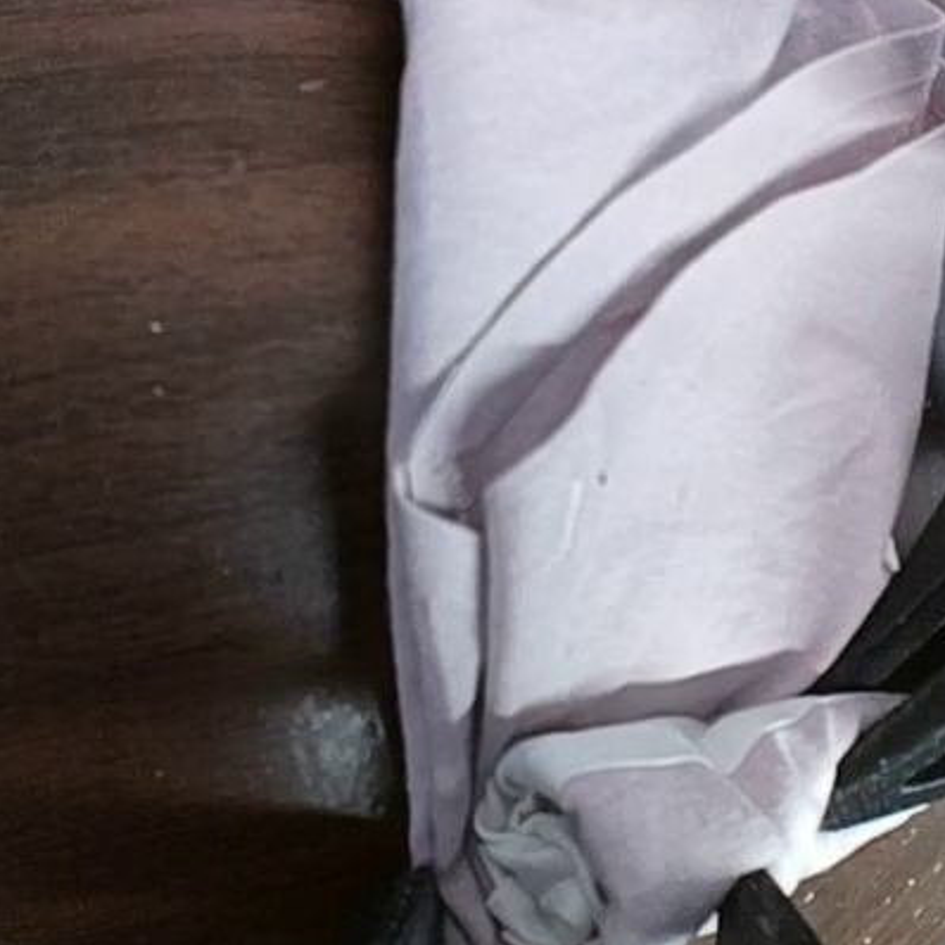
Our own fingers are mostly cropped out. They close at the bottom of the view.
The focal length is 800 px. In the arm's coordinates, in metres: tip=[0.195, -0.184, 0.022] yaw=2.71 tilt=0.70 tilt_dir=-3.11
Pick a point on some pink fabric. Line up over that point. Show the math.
Pink fabric: pixel (689, 117)
Where the gripper would land: (580, 903)
Offset right in the picture: about 0.024 m
Offset up in the picture: about 0.101 m
Picture right, in the arm's axes = (cos(yaw), sin(yaw)) = (cos(2.71), sin(2.71)) = (-0.908, 0.418)
Picture up, in the arm's axes = (-sin(yaw), cos(yaw)) = (-0.418, -0.908)
Move = offset right * picture right + offset up * picture up = 0.024 * (-0.908, 0.418) + 0.101 * (-0.418, -0.908) = (-0.064, -0.082) m
New position = tip + move = (0.195, -0.184) + (-0.064, -0.082) = (0.131, -0.266) m
Length of the move = sqrt((-0.064)^2 + (-0.082)^2) = 0.104 m
Lined up before moving (within 0.02 m)? 0.104 >= 0.02, so no
